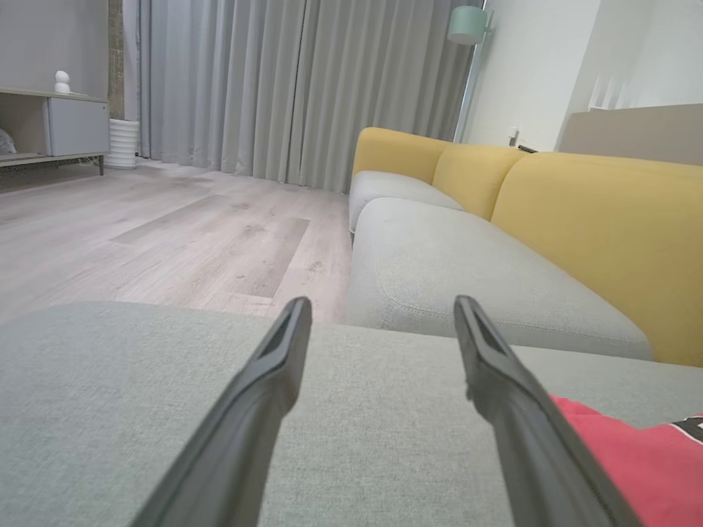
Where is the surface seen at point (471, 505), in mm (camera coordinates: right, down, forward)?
(73, 148, 204)

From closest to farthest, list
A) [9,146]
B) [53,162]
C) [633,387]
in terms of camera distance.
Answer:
[633,387], [9,146], [53,162]

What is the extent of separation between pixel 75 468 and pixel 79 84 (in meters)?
3.288

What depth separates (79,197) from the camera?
77.91 inches

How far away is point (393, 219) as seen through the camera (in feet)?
3.607

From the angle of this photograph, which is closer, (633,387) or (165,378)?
(165,378)

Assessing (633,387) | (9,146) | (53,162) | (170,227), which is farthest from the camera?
(53,162)

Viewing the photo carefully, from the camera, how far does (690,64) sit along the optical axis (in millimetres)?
1287

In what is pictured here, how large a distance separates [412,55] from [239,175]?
77.63 inches

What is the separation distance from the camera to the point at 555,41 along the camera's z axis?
1.867 m

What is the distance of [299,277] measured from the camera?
146.4cm

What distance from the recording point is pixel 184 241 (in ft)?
5.358

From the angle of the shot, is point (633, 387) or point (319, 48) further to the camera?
point (319, 48)

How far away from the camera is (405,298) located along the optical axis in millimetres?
608

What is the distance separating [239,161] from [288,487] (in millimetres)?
3699

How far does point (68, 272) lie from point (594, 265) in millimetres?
1591

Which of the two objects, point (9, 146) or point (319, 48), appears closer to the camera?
point (9, 146)

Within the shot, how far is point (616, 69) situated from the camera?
5.203 feet

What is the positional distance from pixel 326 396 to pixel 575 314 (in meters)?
0.558

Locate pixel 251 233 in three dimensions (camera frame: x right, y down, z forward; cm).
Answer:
(-51.3, -15.2, 189.9)

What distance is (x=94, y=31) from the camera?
2.677 metres

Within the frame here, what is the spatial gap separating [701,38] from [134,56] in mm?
3928

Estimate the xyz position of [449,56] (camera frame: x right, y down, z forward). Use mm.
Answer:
(901, -1913, 3286)
